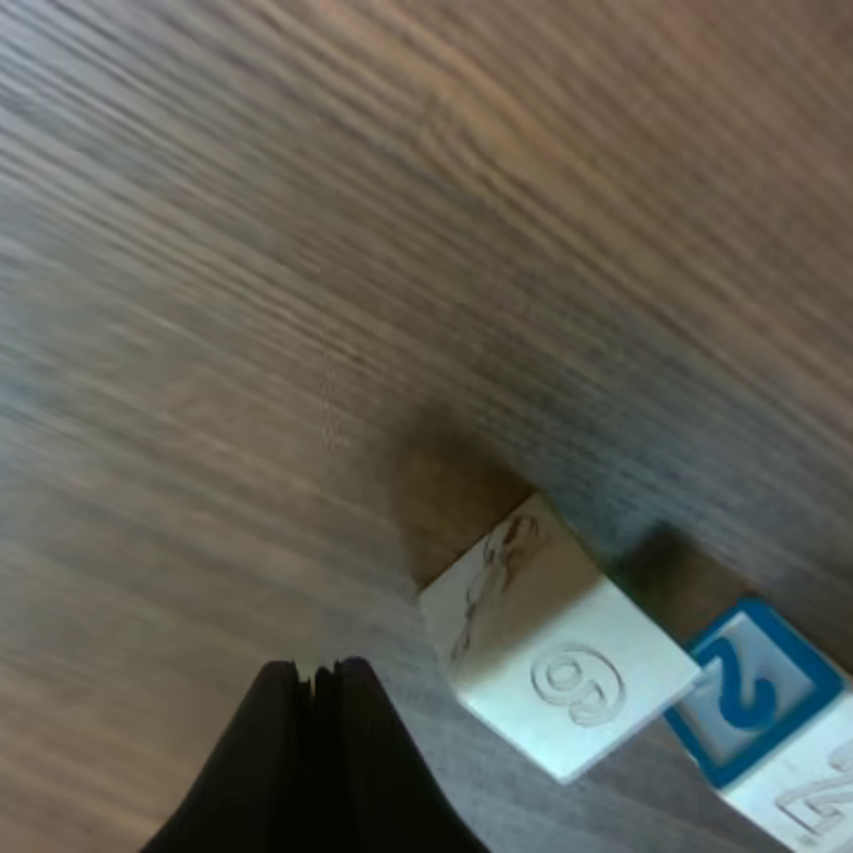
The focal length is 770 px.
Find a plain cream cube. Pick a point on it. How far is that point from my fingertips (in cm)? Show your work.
Where the fingertips would meet: at (314, 700), depth ≈ 9.5 cm
Plain cream cube: at (565, 666), depth ≈ 11.9 cm
Ahead = object depth - fingertip depth = 11.9 - 9.5 = 2.4 cm
Right of the fingertips ≈ 3.9 cm
Down from the fingertips ≈ 0.4 cm
Total distance = √(ahead² + right² + down²) = √(2.4² + 3.9² + 0.4²) = 4.6 cm
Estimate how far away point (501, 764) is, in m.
0.165
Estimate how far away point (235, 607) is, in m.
0.146
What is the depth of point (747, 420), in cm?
14.0
